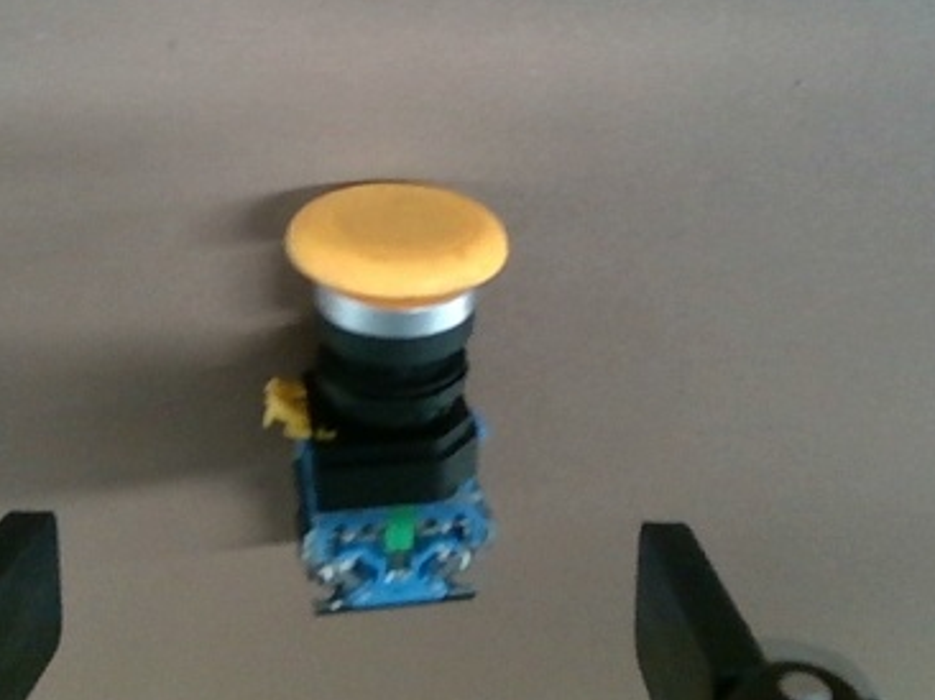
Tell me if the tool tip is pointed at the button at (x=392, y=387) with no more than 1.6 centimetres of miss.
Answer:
no
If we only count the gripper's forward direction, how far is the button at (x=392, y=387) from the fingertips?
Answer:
Along where the gripper points, the separation between its tips and the button at (x=392, y=387) is 0.014 metres.
